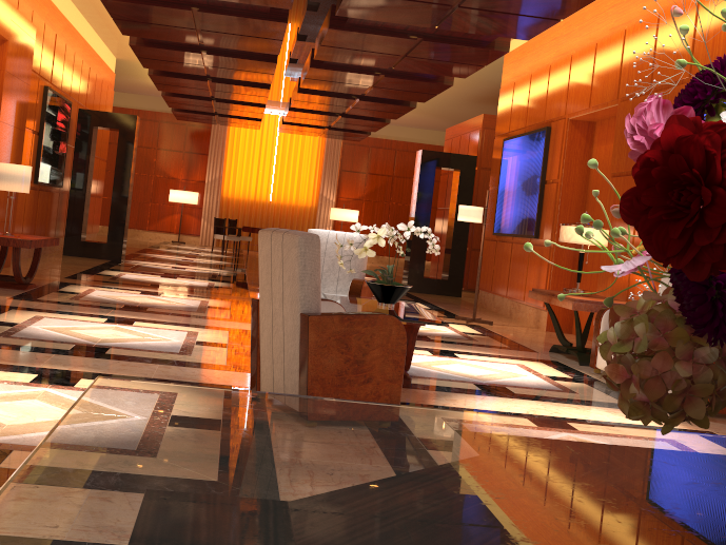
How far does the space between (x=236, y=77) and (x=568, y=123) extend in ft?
20.1

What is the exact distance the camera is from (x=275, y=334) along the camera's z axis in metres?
4.84

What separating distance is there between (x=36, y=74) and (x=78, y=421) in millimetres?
12910

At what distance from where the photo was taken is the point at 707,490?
116 centimetres

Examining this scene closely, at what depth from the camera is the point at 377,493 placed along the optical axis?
3.17 feet

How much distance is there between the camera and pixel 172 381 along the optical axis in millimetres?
5463

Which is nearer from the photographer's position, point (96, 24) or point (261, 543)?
point (261, 543)

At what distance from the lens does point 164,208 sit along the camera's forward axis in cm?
2705

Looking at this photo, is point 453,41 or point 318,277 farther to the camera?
point 453,41

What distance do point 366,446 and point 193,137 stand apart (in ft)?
87.5

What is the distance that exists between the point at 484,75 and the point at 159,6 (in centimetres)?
872

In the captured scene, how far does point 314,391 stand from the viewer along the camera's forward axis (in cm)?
452

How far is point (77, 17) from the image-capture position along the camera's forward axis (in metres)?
15.5

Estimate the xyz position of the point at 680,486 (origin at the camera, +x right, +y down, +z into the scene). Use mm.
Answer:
(382, 258, 1162)

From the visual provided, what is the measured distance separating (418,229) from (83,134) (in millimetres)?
10355

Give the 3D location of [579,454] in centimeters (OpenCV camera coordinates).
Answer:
(29, 24, 127)

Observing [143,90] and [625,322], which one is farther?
[143,90]

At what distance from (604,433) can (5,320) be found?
6455 mm

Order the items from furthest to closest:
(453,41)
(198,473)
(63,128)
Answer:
(63,128) → (453,41) → (198,473)

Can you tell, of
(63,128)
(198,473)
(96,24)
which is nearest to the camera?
(198,473)

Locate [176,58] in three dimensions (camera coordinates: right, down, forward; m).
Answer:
(-2.85, -3.27, 14.02)

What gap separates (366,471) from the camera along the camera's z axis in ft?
3.44

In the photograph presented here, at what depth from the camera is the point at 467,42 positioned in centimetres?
1098
